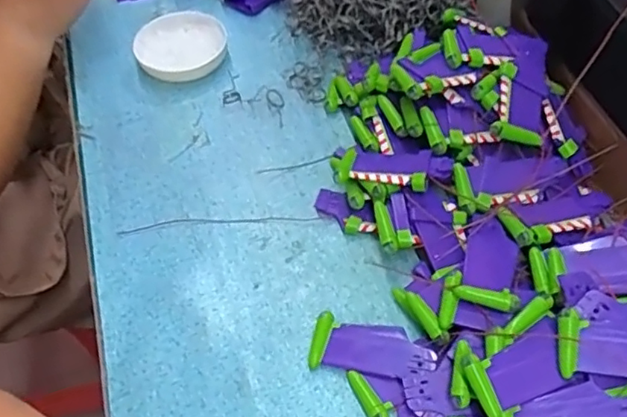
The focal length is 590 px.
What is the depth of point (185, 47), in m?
0.592
